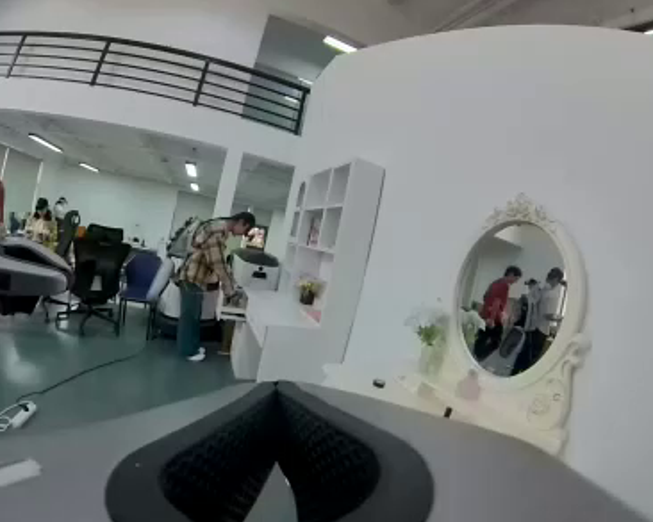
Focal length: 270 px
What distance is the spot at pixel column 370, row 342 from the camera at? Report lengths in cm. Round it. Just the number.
164
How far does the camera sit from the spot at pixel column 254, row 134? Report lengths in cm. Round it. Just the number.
343
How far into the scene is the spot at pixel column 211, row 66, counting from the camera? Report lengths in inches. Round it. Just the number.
124
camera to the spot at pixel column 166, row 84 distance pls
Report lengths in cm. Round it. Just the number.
288
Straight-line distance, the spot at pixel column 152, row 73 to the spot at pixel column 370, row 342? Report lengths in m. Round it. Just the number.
4.25
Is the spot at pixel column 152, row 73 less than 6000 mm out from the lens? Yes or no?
yes
